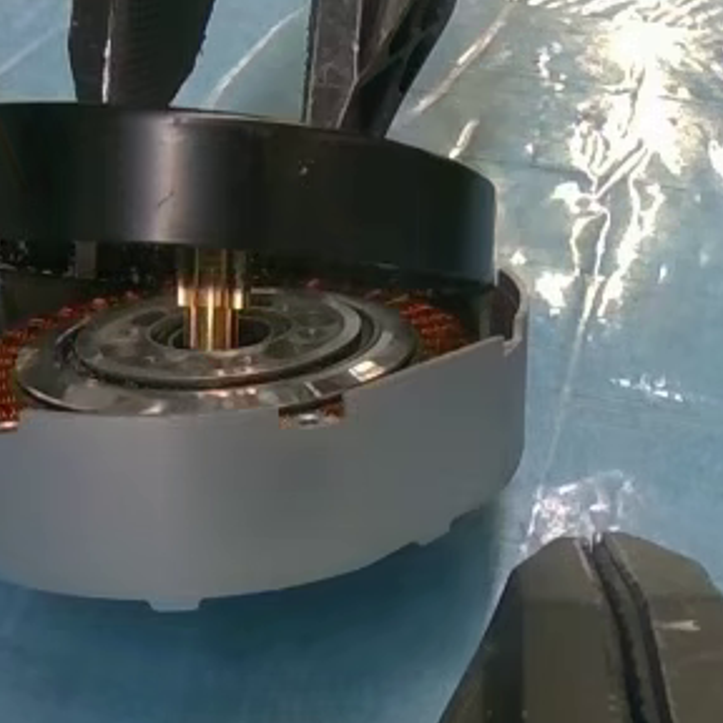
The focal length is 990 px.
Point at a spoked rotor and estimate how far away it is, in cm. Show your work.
Location: (192, 182)
Endpoints: (191, 248), (197, 112)
Size in the image = √((197 − 191)² + (248 − 112)²) = 136 px
Real size ≈ 1.3 cm
Depth = focal length × real size ÷ size in the image = 990 × 1.3 ÷ 136 = 9.5 cm
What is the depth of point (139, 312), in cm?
12.7
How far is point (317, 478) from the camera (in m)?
0.112
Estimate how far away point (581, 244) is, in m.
0.220
